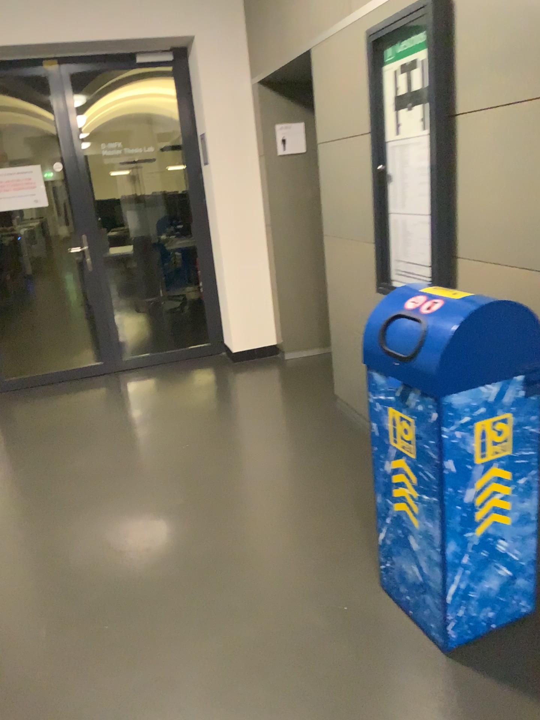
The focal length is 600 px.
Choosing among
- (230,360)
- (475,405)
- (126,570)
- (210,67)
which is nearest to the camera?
(475,405)

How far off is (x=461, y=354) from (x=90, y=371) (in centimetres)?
391

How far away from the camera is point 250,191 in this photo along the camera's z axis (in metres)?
4.60

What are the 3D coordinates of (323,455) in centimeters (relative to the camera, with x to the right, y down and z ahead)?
(29, 54, 313)

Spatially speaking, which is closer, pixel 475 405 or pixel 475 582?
pixel 475 405

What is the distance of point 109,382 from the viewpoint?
4613mm

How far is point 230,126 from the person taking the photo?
4.50m

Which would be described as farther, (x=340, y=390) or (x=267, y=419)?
(x=340, y=390)

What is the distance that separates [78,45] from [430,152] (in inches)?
113

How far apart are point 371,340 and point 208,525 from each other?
1.21 meters

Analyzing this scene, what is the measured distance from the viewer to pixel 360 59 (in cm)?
289

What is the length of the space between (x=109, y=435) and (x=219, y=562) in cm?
154

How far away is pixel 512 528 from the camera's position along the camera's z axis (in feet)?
5.72

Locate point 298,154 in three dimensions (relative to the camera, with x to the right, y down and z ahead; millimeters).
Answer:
(215, -1446, 4367)

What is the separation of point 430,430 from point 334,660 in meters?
0.78

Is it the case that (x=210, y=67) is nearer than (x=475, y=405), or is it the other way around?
(x=475, y=405)

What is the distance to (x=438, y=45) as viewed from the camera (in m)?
2.14

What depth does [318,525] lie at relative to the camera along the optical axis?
2.53m

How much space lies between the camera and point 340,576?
2.21 metres

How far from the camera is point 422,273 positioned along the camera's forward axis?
2.63m

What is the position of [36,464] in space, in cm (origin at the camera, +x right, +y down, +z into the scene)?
(-131, 63, 338)

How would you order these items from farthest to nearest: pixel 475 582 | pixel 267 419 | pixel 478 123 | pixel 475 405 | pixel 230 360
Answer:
1. pixel 230 360
2. pixel 267 419
3. pixel 478 123
4. pixel 475 582
5. pixel 475 405

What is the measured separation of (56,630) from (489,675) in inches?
56.3
